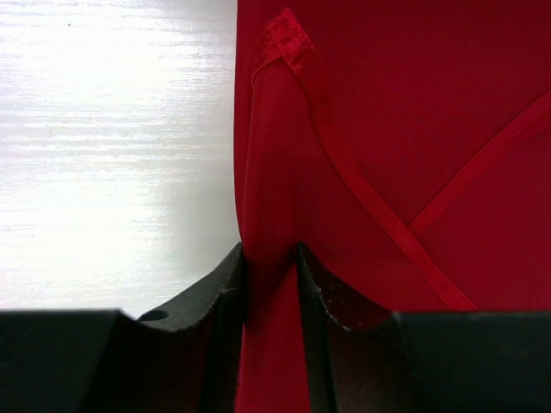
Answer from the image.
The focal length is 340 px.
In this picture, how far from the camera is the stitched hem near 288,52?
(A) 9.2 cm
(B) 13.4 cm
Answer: (B) 13.4 cm
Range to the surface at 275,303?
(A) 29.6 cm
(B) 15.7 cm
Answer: (B) 15.7 cm
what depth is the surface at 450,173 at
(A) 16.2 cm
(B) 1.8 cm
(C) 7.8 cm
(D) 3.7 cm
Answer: (A) 16.2 cm
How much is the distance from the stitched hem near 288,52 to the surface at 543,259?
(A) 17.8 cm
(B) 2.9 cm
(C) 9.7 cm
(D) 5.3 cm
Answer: (A) 17.8 cm
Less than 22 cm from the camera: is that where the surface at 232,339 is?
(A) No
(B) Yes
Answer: (B) Yes
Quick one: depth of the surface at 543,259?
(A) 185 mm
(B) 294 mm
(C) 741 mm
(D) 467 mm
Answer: (A) 185 mm
